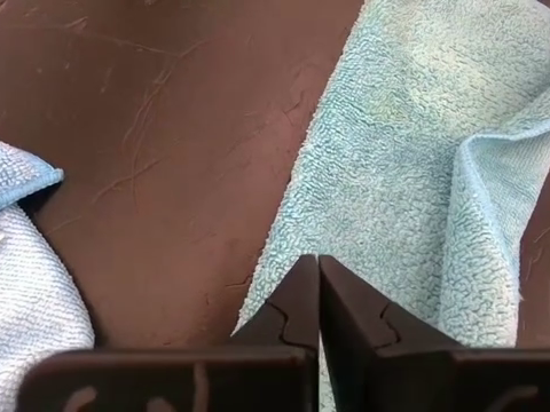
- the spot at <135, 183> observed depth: 167 millimetres
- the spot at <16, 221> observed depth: 146 millimetres
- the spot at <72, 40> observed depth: 185 millimetres
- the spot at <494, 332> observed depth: 141 millimetres
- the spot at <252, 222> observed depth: 168 millimetres
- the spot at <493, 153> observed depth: 190 millimetres
